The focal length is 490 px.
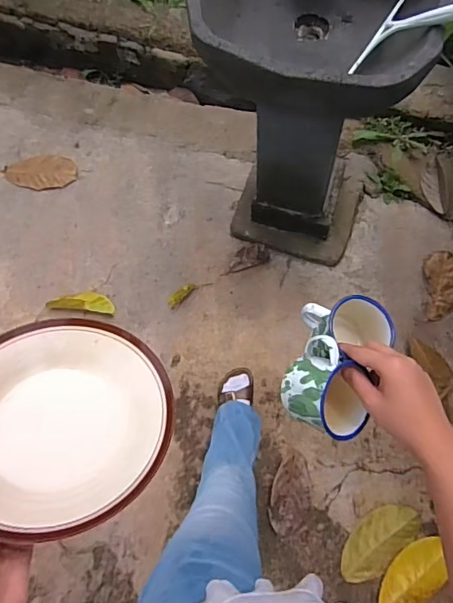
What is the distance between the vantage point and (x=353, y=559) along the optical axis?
1.257m

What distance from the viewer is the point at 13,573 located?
1.359ft

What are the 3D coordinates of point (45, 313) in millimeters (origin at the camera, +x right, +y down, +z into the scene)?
(-535, 27, 1525)

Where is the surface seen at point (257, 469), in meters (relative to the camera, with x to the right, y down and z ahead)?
(0.084, 0.429, 1.342)

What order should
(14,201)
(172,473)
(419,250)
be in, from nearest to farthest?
(172,473) < (419,250) < (14,201)

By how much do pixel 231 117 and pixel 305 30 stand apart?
31.18 inches

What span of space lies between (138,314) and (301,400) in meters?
1.043

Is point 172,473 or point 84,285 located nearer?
point 172,473

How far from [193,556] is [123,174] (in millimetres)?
1290

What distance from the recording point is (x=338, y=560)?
49.60 inches

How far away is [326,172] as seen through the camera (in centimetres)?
133.5

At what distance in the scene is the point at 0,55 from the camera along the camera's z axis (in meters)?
1.905

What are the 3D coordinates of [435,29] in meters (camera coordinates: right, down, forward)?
(0.367, -0.479, 0.787)

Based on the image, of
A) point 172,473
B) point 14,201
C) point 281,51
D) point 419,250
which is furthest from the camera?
point 14,201

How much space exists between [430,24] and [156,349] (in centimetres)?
106.7

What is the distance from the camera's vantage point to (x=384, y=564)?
48.92 inches

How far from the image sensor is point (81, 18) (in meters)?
1.744

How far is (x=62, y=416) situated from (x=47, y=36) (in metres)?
1.770

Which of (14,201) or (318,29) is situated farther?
(14,201)

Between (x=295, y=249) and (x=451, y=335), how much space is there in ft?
1.736

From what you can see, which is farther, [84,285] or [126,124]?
[126,124]

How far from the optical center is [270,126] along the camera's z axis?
1115 millimetres

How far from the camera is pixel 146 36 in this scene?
1.706 m
